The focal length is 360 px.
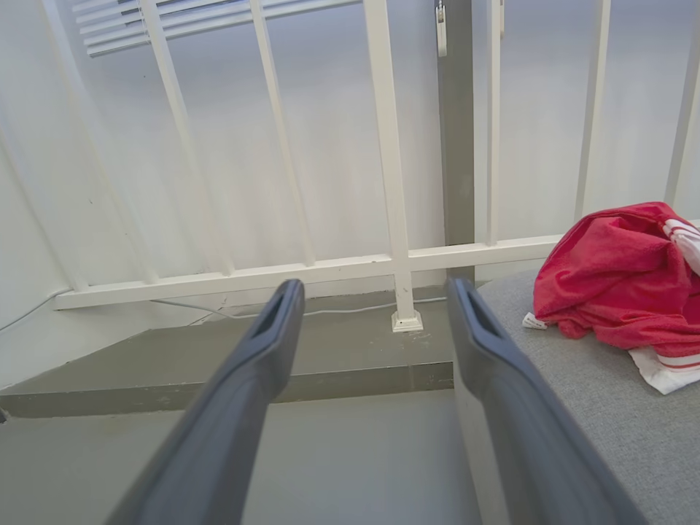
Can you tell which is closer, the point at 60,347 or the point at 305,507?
the point at 305,507

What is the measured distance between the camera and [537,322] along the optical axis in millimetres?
368

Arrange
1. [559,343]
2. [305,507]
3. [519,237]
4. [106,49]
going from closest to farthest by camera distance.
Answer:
[559,343]
[305,507]
[106,49]
[519,237]

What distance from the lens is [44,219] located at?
82.5 centimetres

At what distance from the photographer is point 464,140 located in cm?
87.2

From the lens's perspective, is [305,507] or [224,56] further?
[224,56]

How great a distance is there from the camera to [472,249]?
2.554 feet

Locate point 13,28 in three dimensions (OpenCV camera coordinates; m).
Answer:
(-0.719, -0.501, 0.737)

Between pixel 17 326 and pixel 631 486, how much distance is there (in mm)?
1180

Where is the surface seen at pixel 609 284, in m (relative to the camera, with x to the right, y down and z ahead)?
(0.233, 0.019, 0.307)

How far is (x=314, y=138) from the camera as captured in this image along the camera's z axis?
95.2cm

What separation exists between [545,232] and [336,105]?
68.6cm

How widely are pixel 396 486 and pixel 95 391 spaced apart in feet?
2.347

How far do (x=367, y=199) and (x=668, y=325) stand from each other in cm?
81.1

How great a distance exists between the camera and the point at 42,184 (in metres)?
0.824

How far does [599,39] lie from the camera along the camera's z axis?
0.609 m

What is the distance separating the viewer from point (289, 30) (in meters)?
0.849

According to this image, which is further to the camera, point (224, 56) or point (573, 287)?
point (224, 56)

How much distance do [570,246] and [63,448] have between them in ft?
3.417

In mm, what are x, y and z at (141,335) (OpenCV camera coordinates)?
(-593, 210, 1030)

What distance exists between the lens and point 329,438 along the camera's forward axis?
0.696 m

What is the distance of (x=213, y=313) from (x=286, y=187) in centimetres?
44.5

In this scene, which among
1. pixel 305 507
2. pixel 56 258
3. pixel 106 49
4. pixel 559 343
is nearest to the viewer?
pixel 559 343
